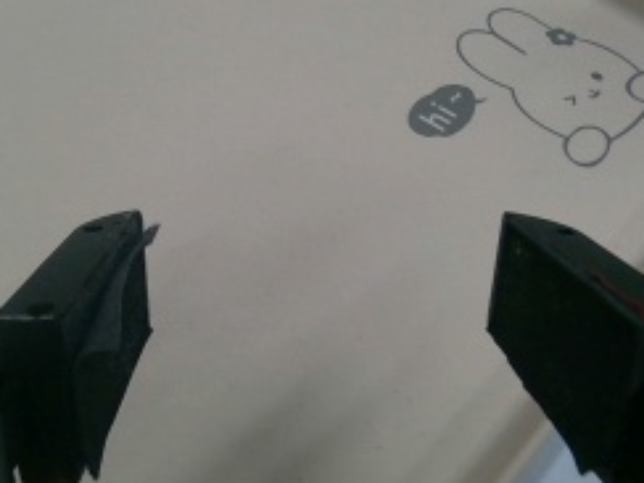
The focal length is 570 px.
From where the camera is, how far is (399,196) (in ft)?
0.606

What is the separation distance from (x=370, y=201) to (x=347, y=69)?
59 millimetres

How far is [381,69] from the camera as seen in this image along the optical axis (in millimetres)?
214

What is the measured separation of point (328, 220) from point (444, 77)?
8.0cm

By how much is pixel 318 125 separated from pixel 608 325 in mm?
134

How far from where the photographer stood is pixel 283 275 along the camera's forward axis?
16.4cm

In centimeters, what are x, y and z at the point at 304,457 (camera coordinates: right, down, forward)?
(-0.4, 5.2, 13.9)

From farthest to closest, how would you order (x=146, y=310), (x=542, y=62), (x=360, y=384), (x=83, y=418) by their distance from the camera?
(x=542, y=62)
(x=360, y=384)
(x=146, y=310)
(x=83, y=418)

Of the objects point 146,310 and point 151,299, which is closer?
point 146,310

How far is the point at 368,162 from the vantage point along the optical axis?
190 millimetres

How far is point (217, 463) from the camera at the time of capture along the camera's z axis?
5.32 inches

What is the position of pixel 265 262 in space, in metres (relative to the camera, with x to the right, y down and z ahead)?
(-0.017, 0.006, 0.165)

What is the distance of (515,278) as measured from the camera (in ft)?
0.318

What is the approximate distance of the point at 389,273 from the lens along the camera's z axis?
0.169 metres

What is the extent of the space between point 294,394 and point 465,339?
5.0 centimetres

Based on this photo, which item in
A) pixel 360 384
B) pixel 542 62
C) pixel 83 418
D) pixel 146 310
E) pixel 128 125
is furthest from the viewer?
pixel 542 62

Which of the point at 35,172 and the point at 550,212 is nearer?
the point at 35,172

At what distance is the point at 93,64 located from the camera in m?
0.195

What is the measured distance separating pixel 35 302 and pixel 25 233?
0.103 m

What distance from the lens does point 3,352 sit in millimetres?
65

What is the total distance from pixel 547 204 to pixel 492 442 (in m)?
0.082

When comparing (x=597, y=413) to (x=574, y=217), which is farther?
(x=574, y=217)

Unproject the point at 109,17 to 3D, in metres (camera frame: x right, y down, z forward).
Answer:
(-0.081, -0.086, 0.209)
